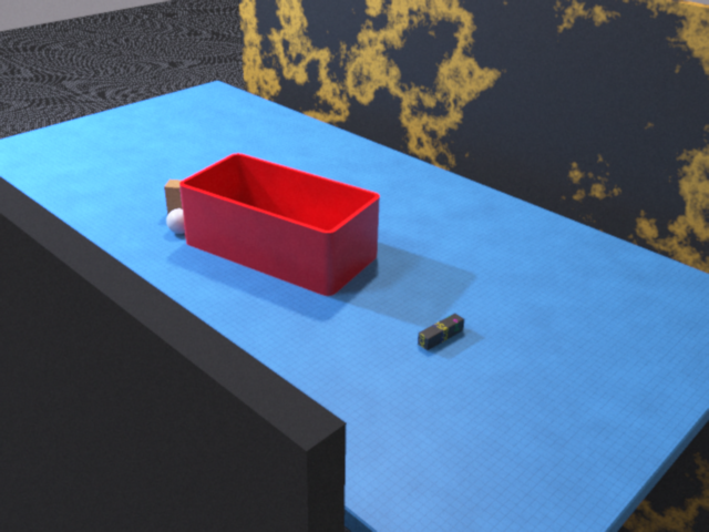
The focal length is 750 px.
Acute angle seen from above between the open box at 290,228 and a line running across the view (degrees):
32°
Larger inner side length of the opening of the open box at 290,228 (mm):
269 millimetres
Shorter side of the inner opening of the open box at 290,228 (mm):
132 millimetres
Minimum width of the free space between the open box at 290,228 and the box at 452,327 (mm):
159 millimetres
